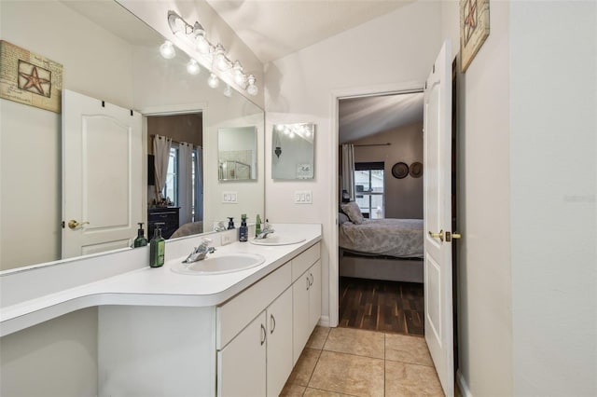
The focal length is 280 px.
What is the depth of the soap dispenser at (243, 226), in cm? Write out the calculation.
Endpoints: (243, 214), (243, 242)
Physical size ≈ 21.4 cm
Apparent size = 242 − 214 = 28 px
Depth = focal length × physical size ÷ apparent size = 280 × 21.4 ÷ 28 = 214.0 cm
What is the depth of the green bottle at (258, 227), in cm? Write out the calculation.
Endpoints: (259, 214), (257, 236)
Physical size ≈ 19.0 cm
Apparent size = √((259 − 257)² + (236 − 214)²) = 22 px
Depth = focal length × physical size ÷ apparent size = 280 × 19.0 ÷ 22 = 241.8 cm
